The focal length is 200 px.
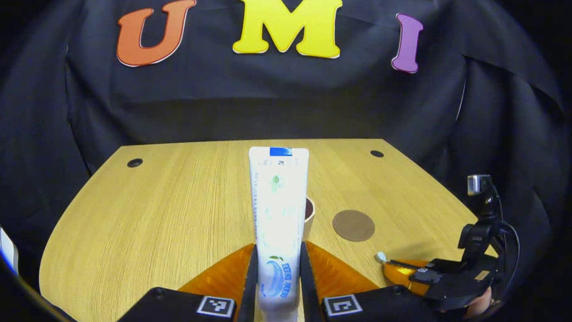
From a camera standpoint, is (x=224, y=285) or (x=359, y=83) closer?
(x=224, y=285)

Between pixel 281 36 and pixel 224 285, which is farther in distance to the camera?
pixel 281 36

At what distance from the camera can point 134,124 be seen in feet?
1.795

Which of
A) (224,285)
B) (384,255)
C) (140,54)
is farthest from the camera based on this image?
(140,54)

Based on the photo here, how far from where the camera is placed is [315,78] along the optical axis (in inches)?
23.51

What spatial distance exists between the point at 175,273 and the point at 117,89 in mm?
670

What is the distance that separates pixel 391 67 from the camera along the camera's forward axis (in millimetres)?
593

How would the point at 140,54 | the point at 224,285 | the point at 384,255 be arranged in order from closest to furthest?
1. the point at 224,285
2. the point at 384,255
3. the point at 140,54

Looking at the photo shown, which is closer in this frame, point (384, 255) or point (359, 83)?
point (384, 255)

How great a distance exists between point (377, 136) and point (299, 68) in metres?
0.438

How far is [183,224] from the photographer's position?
319 mm

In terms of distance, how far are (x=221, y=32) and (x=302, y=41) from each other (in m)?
0.253

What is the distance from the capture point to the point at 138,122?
547mm

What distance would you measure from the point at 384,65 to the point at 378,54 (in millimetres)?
52

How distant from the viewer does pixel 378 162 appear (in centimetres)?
60.1

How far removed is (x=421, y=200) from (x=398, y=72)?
528mm

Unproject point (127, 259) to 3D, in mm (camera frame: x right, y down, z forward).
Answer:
(-266, 186, 215)

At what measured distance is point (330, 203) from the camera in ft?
1.362

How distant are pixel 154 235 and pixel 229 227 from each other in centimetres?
14.5

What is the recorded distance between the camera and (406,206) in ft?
1.360

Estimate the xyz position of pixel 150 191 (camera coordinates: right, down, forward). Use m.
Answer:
(-0.312, 0.077, 0.380)

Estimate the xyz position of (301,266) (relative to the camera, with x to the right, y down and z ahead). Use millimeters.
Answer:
(10, 76, 111)

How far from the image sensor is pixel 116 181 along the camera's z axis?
386 mm
